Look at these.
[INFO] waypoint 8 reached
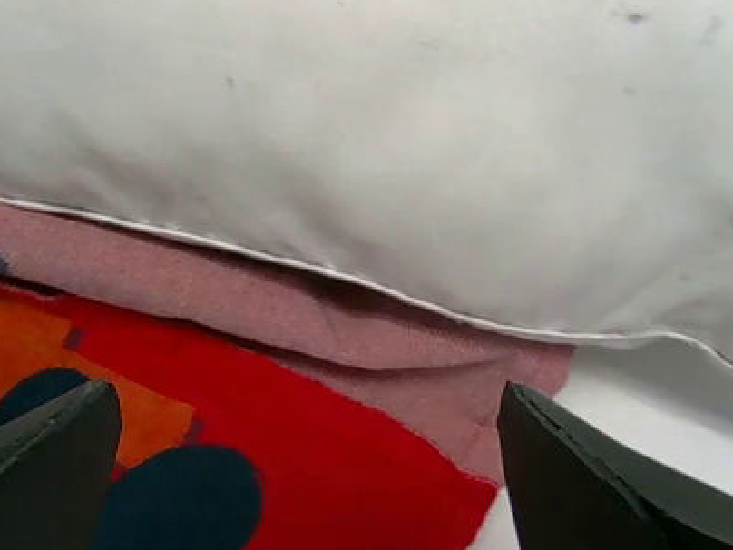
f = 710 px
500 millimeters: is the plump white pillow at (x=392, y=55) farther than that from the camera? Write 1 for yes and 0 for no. 0
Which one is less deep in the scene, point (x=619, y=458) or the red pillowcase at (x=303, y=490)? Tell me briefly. That's point (x=619, y=458).
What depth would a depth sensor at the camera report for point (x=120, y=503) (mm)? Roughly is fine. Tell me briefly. 329 millimeters, roughly.
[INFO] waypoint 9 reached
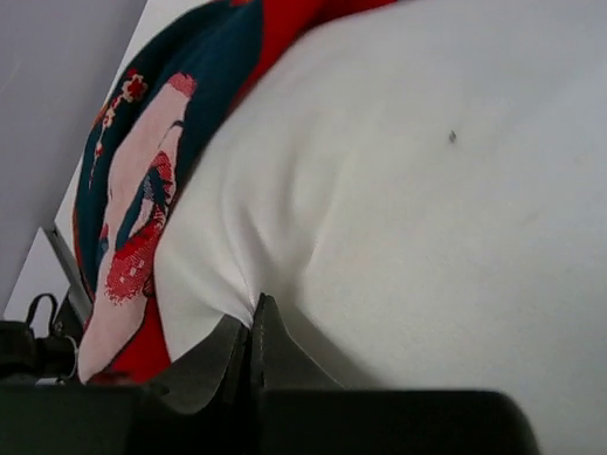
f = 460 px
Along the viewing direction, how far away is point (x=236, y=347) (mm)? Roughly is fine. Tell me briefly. That's 97 millimeters.
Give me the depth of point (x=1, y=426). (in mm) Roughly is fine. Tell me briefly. 30 millimeters or so.
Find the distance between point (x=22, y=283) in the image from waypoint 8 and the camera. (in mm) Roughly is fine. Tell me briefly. It's about 337 millimeters away.
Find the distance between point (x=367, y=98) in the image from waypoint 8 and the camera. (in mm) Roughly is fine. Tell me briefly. 219 millimeters.
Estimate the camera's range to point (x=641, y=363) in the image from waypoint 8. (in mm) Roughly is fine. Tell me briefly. Close to 373 millimeters.
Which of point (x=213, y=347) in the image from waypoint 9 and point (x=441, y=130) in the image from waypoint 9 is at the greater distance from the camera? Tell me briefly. Point (x=441, y=130) in the image from waypoint 9 is more distant.
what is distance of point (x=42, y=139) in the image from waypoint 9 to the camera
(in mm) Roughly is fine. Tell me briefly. 783 millimeters.
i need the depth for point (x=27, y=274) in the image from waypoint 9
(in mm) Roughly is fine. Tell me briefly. 855 millimeters, roughly.
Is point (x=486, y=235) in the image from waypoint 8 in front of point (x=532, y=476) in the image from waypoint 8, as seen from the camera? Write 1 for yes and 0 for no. 0
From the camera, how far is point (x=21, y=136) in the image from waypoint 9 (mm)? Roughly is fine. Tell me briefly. 759 millimeters.
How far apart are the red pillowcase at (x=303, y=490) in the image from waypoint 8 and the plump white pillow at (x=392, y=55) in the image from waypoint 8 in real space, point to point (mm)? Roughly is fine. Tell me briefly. 212 millimeters
